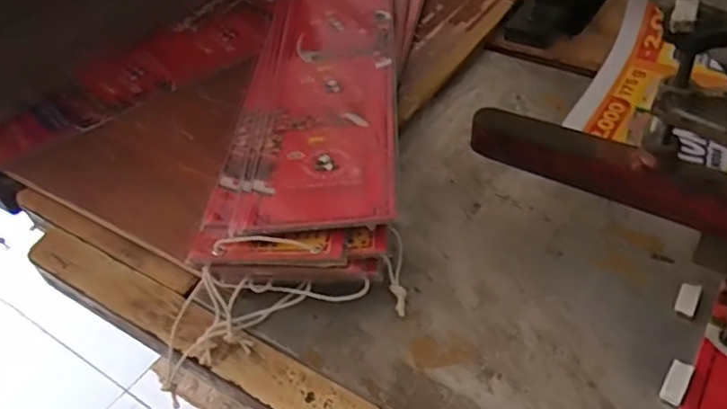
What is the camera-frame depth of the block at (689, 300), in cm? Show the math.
Edges: (697, 284), (686, 318)
Actual size across the line of sight ≈ 2.4 cm
Size in the image = √((697 − 686)² + (318 − 284)²) = 36 px
Focal length ≈ 620 px
Distance from the camera = focal length × actual size ÷ size in the image = 620 × 2.4 ÷ 36 = 41.3 cm
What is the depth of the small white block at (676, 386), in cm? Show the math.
Edges: (684, 362), (667, 404)
Actual size across the line of sight ≈ 2.8 cm
Size in the image = √((684 − 667)² + (404 − 362)²) = 45 px
Distance from the camera = focal length × actual size ÷ size in the image = 620 × 2.8 ÷ 45 = 38.6 cm
